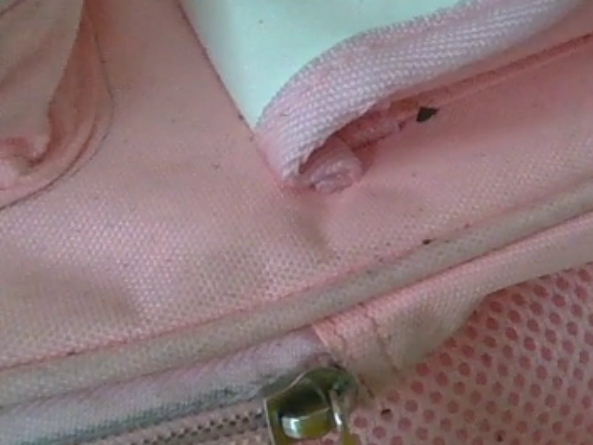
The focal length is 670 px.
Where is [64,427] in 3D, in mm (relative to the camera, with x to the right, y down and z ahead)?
(-32, 29, 94)

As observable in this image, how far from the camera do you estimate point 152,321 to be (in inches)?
3.86

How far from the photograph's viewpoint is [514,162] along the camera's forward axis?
104mm

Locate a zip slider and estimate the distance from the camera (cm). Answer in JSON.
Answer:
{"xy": [314, 405], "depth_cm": 9.2}

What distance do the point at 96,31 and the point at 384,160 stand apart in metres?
0.062

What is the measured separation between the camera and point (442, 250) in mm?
100

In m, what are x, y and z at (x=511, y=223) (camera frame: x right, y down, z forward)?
(0.033, 0.000, 0.101)

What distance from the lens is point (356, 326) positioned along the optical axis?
9.9 cm

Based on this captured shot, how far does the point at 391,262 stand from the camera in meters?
0.100

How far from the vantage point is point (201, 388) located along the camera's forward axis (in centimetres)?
9.7

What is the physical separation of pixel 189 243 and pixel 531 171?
54mm

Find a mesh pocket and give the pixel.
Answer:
(550, 395)

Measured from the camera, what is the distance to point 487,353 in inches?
4.34

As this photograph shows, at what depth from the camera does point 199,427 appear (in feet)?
0.314

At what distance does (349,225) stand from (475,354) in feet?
0.105

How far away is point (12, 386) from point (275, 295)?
0.039 m
